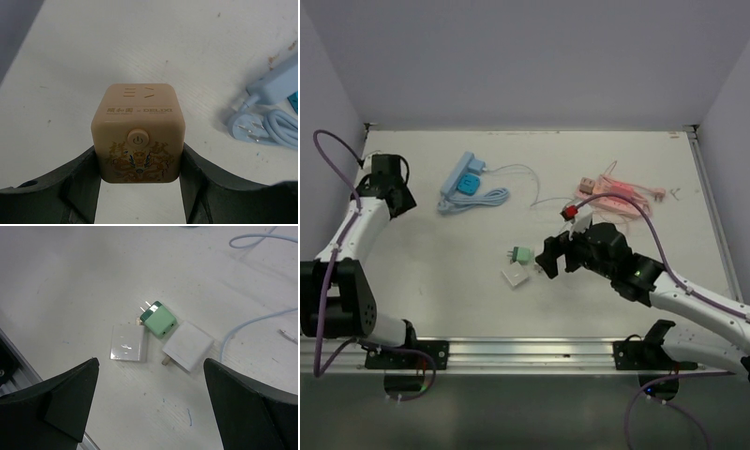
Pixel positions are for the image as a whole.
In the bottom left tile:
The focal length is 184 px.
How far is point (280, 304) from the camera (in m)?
0.264
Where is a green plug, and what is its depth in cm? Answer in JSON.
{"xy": [159, 318], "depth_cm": 28.0}
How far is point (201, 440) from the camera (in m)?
0.255
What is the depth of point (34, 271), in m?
0.409
